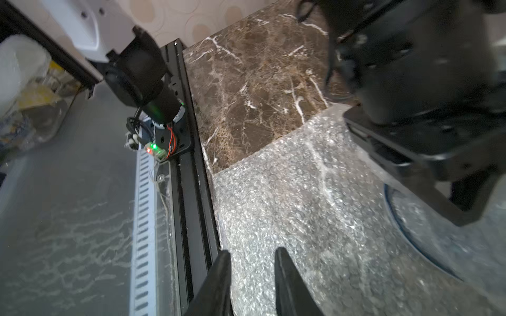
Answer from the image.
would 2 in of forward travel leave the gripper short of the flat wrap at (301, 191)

yes

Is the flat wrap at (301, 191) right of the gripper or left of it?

right

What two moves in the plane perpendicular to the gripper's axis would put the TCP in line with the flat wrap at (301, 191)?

right 2.5 in; down 2.1 in

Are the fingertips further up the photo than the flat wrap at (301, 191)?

no

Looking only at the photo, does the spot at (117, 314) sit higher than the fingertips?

no

